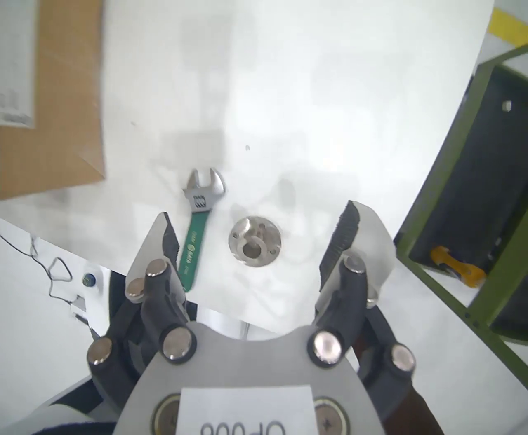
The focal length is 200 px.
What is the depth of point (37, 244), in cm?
113.3
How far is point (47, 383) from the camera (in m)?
1.493
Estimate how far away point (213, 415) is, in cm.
4.5
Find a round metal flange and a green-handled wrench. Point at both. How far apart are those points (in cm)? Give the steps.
Round metal flange: at (254, 240), depth ≈ 19.2 cm
Green-handled wrench: at (198, 225), depth ≈ 21.4 cm
Difference across the image ≈ 6.2 cm
Depth difference = 21.4 − 19.2 = 2.2 cm
Straight-line distance = √(difference across the image² + depth difference²) = √(6.2² + 2.2²) = 6.6 cm
